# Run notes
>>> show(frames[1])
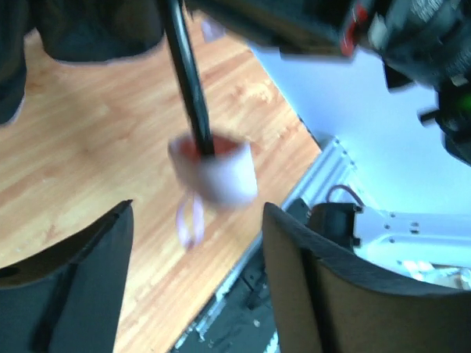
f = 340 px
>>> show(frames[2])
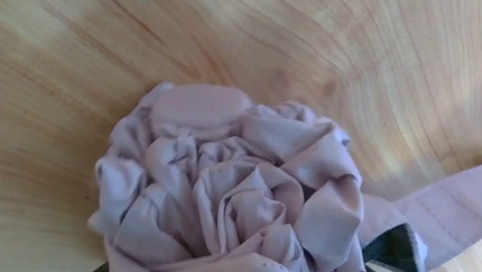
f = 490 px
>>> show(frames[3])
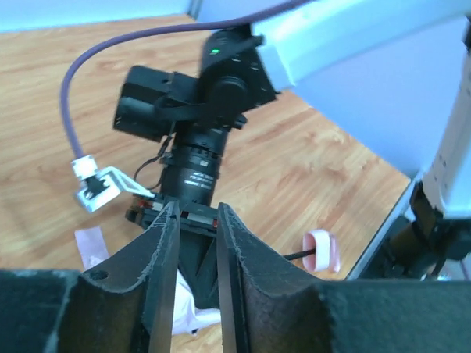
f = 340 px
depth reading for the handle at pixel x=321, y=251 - 429 millimeters
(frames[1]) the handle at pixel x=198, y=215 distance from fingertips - 351 millimeters
